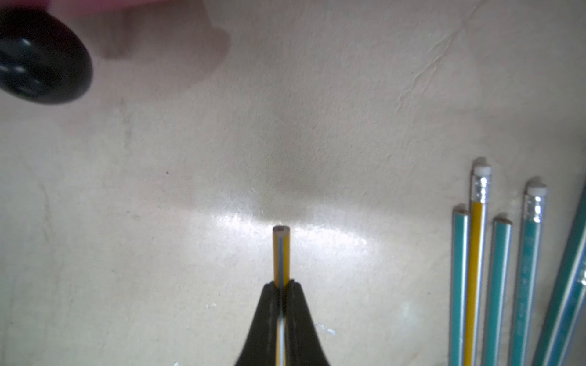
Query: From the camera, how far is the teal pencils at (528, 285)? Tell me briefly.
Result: It's roughly 0.124 metres from the lens.
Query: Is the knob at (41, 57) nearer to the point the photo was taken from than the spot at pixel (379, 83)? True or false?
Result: true
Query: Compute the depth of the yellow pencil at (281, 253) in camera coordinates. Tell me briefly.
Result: The camera is 0.079 metres from the yellow pencil at (281, 253).
